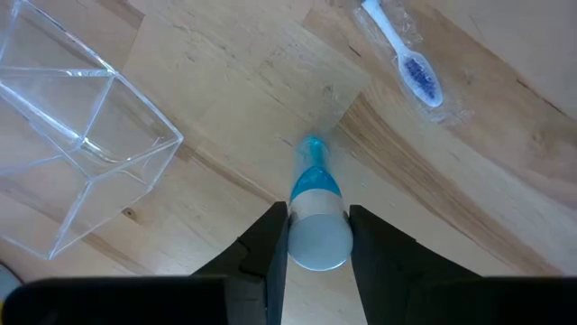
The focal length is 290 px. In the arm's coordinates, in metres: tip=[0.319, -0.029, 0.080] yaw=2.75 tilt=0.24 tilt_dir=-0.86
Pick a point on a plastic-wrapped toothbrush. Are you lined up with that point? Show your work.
Plastic-wrapped toothbrush: at (416, 70)
Going straight down, the gripper lands at: (317, 216)
Offset right in the picture ~ 0.041 m
Offset up in the picture ~ 0.055 m
Picture right, in the arm's axes = (cos(yaw), sin(yaw)) = (cos(2.75), sin(2.75)) = (-0.924, 0.382)
Picture up, in the arm's axes = (-sin(yaw), cos(yaw)) = (-0.382, -0.924)
Move = offset right * picture right + offset up * picture up = 0.041 * (-0.924, 0.382) + 0.055 * (-0.382, -0.924) = (-0.059, -0.035) m
New position = tip + move = (0.319, -0.029) + (-0.059, -0.035) = (0.260, -0.064) m
Length of the move = sqrt((-0.059)**2 + (-0.035)**2) = 0.069 m
Lined up (within 0.02 m)? 0.069 >= 0.02, so no
